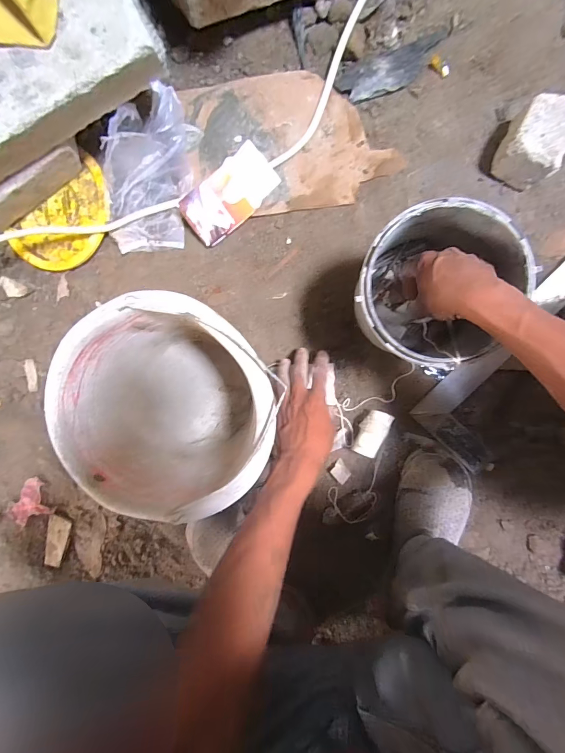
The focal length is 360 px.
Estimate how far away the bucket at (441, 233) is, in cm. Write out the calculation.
Edges: (356, 284), (536, 284)
Real span ≈ 21.3 cm
Apparent span = 536 - 356 = 180 px
Depth = focal length * real span / apparent span = 360 * 21.3 / 180 = 42.6 cm
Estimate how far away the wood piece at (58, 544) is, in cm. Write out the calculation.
Edges: (61, 515), (53, 567)
Real span ≈ 8.7 cm
Apparent span = sqrt((61 - 53)^2 + (567 - 515)^2) = 53 px
Depth = focal length * real span / apparent span = 360 * 8.7 / 53 = 59.1 cm
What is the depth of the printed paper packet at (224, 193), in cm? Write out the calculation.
Edges: (191, 229), (268, 161)
Real span ≈ 14.4 cm
Apparent span = sqrt((268 - 191)^2 + (229 - 161)^2) = 103 px
Depth = focal length * real span / apparent span = 360 * 14.4 / 103 = 50.3 cm
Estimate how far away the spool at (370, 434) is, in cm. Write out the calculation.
Edges: (381, 411), (362, 456)
Real span ≈ 6.9 cm
Apparent span = sqrt((381 - 362)^2 + (456 - 411)^2) = 49 px
Depth = focal length * real span / apparent span = 360 * 6.9 / 49 = 50.7 cm
